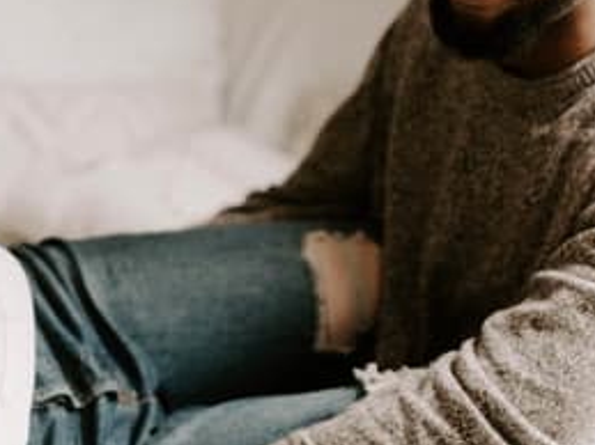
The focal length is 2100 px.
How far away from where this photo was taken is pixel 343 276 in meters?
2.22

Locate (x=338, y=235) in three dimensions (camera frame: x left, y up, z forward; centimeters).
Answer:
(-4, -1, 226)

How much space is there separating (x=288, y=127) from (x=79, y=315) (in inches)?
35.3

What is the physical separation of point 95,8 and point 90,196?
46 cm

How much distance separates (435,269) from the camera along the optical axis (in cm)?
211

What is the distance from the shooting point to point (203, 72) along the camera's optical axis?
293 centimetres

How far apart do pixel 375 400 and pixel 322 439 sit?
6cm

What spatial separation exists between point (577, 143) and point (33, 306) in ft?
1.74

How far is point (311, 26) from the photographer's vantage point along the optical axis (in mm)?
2922

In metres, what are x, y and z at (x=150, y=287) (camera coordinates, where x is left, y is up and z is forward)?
(0.15, -0.07, 2.11)

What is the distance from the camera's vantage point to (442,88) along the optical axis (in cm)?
214

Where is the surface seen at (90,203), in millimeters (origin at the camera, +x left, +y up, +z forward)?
(250, 24, 2528)

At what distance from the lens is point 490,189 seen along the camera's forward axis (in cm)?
207

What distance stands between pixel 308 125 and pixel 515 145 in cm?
86

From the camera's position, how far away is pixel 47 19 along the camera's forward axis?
2.89 metres

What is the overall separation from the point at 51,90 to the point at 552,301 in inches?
45.1

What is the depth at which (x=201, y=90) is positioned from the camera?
2.91 meters

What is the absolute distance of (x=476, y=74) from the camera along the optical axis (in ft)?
6.83
